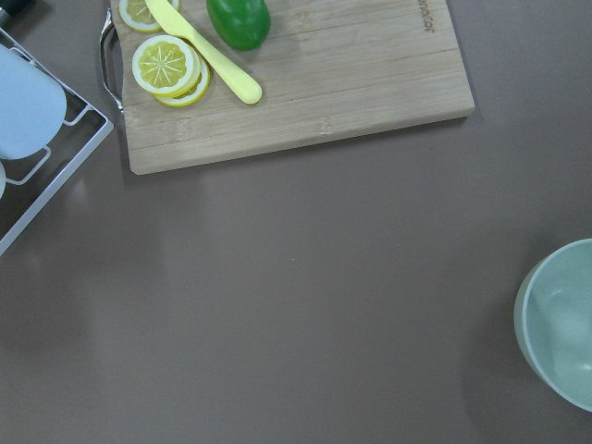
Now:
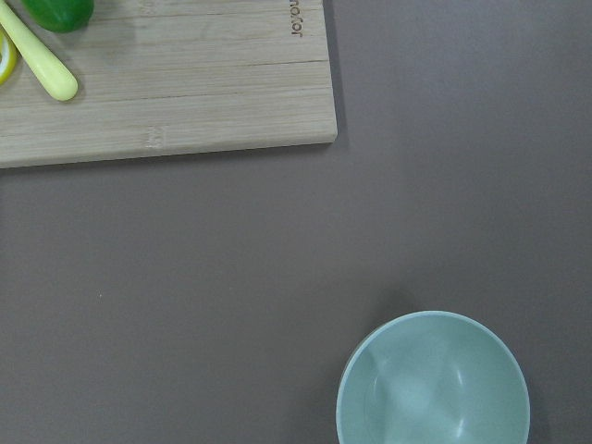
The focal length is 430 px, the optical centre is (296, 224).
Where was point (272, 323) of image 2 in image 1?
[439, 271]
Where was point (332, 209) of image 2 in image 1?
[476, 171]
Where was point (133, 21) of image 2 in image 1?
[297, 36]
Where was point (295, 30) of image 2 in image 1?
[427, 27]
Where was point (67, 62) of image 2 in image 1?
[251, 74]
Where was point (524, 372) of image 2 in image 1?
out of view
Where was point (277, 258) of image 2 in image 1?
[435, 216]
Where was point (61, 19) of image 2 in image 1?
[253, 39]
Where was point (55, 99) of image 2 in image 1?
[246, 103]
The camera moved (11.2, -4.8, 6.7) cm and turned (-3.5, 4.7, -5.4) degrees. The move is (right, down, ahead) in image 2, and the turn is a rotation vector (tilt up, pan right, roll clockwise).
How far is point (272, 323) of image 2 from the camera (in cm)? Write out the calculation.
Same point in image 1: (439, 271)
Lens distortion: small
Corrected for the turn = (439, 271) rotated by (3.5, -4.7, 5.4) degrees = (396, 255)
Disparity in x = 396 - 272 = 124 px
Pixels from centre = 396 - 296 = 100 px
Depth = (focal length × move right - pixels from centre × move ahead) / disparity = (430 × 11.2 - 100 × 6.7) / 124 = (4816 - 670) / 124 = 4146 / 124 = 33.4 cm
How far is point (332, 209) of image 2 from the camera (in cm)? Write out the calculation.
Same point in image 1: (476, 171)
Lens distortion: small
Corrected for the turn = (476, 171) rotated by (3.5, -4.7, 5.4) degrees = (442, 161)
Disparity in x = 442 - 332 = 110 px
Pixels from centre = 442 - 296 = 146 px
Depth = (focal length × move right - pixels from centre × move ahead) / disparity = (430 × 11.2 - 146 × 6.7) / 110 = (4816 - 978.2) / 110 = 3837.8 / 110 = 34.9 cm
